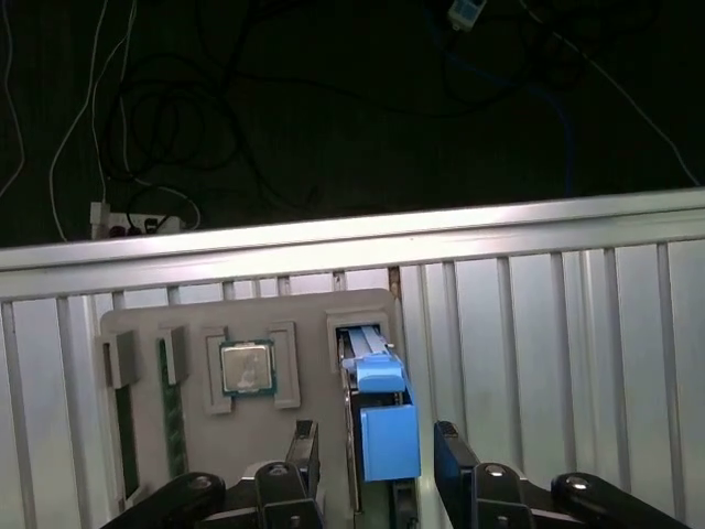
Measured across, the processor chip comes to 1.3 inches.
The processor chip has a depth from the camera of 11.6 inches.
